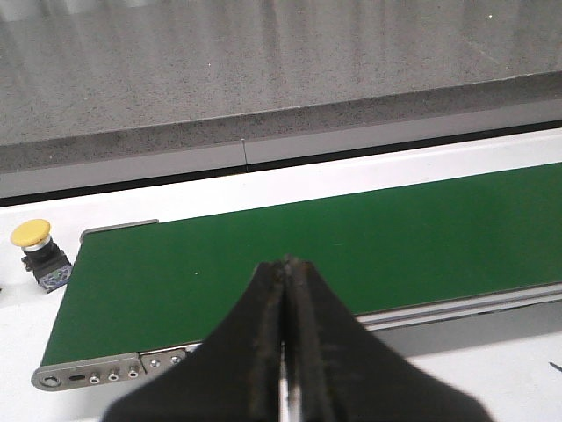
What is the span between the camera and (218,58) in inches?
28.74

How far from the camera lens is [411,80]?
60.4 centimetres

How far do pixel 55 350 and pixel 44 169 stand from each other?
32.4 centimetres

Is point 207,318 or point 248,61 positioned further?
point 248,61

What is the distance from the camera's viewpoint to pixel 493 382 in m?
0.357

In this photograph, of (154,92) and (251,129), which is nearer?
(251,129)

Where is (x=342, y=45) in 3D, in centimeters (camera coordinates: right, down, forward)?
(10.2, -24.7, 73.2)

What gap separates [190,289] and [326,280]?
118 mm

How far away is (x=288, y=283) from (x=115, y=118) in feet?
1.767

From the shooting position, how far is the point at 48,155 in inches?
22.36

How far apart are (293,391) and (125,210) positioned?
0.527m

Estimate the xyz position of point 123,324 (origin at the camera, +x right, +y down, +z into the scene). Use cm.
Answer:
(-12.9, 10.8, 35.2)

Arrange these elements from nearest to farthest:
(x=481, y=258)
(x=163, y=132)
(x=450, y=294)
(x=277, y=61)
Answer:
(x=450, y=294), (x=481, y=258), (x=163, y=132), (x=277, y=61)

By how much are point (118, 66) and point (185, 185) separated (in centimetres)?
27.5

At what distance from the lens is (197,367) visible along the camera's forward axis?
6.9 cm

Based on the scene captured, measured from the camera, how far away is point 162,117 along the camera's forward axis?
57.6cm

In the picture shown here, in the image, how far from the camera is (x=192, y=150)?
0.600 meters

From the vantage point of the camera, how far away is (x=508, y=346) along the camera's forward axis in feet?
1.251

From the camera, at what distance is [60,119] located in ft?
1.943

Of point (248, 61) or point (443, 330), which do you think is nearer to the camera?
point (443, 330)

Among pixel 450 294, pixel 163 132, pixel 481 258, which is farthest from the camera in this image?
pixel 163 132

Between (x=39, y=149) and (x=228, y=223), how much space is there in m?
0.299

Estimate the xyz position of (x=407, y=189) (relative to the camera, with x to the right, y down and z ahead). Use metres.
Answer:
(0.134, -0.002, 0.458)
